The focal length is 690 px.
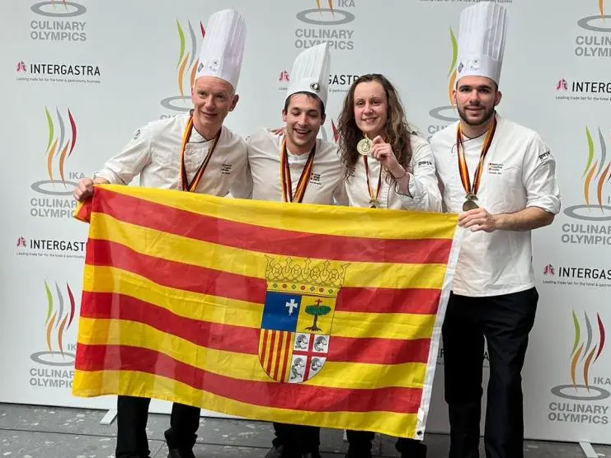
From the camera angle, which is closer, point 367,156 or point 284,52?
point 367,156

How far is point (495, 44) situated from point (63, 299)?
2699 mm

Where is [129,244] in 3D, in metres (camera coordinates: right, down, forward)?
(-0.73, 0.06, 2.89)

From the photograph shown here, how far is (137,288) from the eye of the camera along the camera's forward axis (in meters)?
2.88

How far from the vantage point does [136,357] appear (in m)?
2.90

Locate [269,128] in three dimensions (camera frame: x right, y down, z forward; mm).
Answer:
(-185, -518, 3539)

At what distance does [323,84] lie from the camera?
9.74ft

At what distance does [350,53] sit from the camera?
142 inches

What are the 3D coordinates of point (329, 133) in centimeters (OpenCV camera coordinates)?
(13, -52, 374)

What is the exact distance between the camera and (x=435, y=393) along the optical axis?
3.78 metres

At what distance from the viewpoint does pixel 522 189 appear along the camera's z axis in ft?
9.30

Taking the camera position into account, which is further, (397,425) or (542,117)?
(542,117)

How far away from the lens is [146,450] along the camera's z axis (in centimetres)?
301

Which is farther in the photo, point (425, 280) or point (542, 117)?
point (542, 117)

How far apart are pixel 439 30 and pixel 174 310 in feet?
6.42

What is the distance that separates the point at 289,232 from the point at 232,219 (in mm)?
244

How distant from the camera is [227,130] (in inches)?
122

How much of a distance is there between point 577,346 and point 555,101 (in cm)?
131

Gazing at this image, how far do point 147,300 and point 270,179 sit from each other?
2.43 feet

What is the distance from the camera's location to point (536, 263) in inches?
143

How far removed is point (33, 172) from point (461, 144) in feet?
7.89
